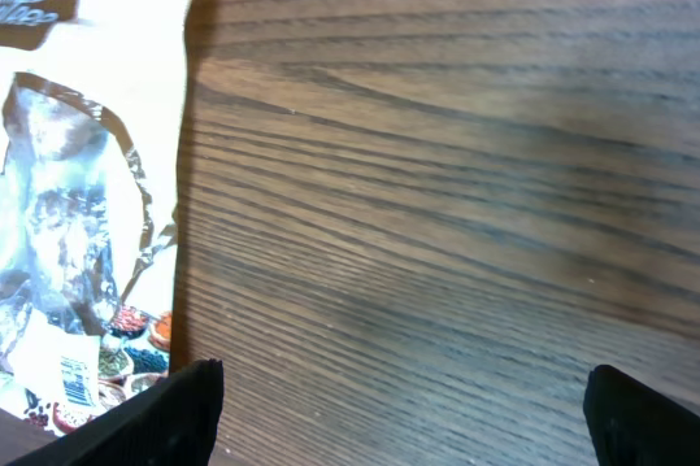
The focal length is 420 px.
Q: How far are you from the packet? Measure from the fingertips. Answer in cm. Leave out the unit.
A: 16.4
